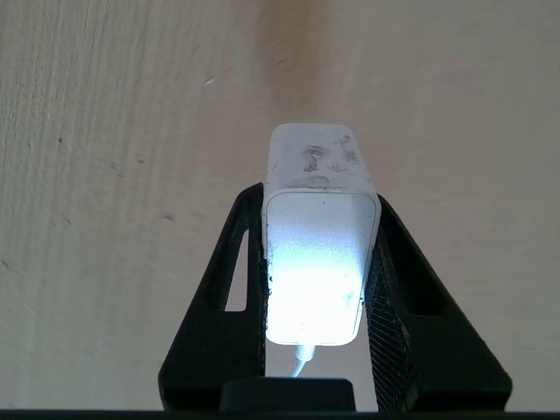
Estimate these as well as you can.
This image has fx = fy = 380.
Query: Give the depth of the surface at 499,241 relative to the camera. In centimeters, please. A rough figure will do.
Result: approximately 19 centimeters
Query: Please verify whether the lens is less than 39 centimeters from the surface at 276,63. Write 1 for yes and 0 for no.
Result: 1
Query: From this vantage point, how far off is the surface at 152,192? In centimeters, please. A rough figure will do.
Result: approximately 18 centimeters
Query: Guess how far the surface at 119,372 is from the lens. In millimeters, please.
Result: approximately 193 millimeters
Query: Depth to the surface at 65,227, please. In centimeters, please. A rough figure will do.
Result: approximately 18 centimeters
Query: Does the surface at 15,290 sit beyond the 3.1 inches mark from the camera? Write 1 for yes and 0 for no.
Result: 1
